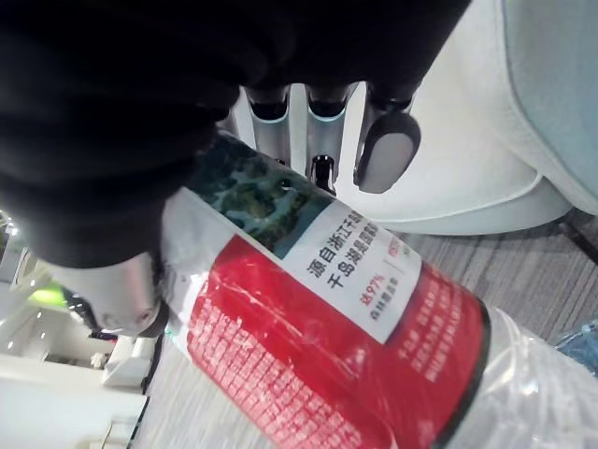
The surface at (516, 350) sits 2.9 in from the camera.
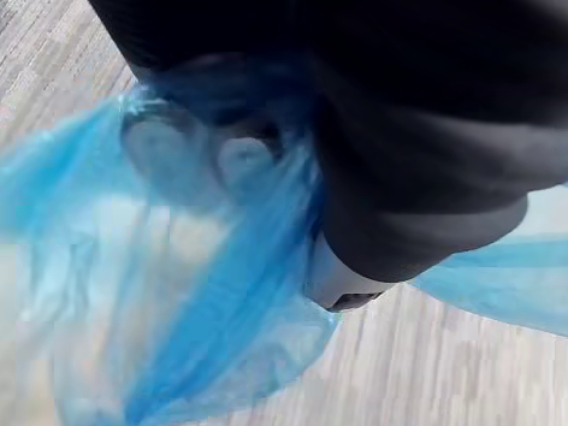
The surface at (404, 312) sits 34.4 in from the camera.
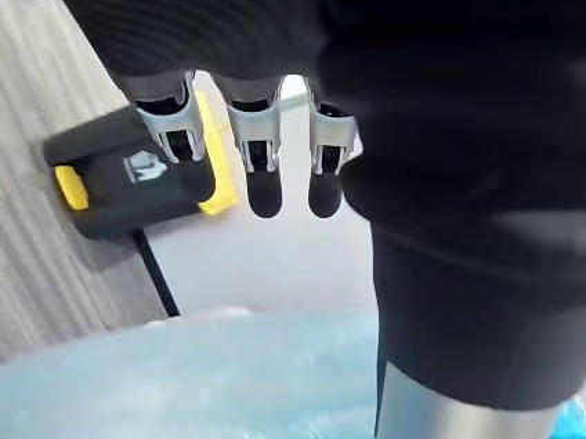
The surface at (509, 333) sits 2.2 in from the camera.
